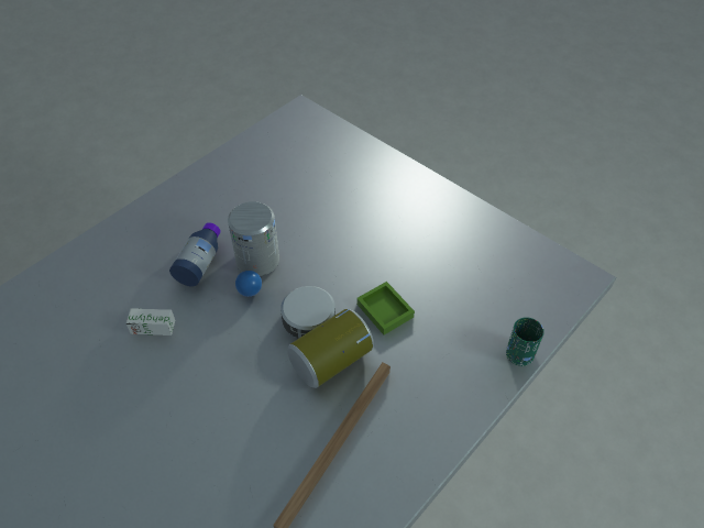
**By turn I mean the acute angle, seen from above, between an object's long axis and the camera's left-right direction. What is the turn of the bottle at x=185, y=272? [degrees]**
73°

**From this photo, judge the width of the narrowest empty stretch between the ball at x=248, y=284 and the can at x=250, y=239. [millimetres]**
8 millimetres

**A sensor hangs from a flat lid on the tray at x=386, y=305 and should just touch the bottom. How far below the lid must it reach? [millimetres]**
11 millimetres

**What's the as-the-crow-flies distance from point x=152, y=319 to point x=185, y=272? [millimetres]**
96 millimetres

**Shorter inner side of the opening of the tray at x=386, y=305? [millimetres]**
48 millimetres

